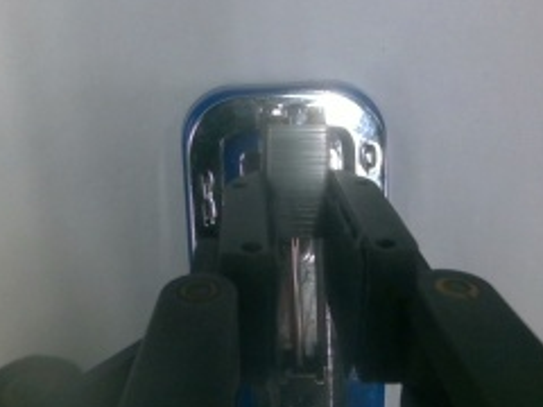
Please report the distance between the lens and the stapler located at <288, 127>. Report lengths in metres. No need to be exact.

0.10 metres

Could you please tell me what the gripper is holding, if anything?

A grey, ribbed block

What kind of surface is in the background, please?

A plain, pale surface

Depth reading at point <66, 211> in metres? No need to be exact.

0.15 metres

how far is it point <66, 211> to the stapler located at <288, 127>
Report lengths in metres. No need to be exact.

0.08 metres

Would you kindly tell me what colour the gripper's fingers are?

The gripper's fingers are dark grey or black.

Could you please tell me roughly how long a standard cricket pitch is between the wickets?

About 20 metres (22 yards)

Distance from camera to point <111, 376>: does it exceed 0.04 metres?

yep

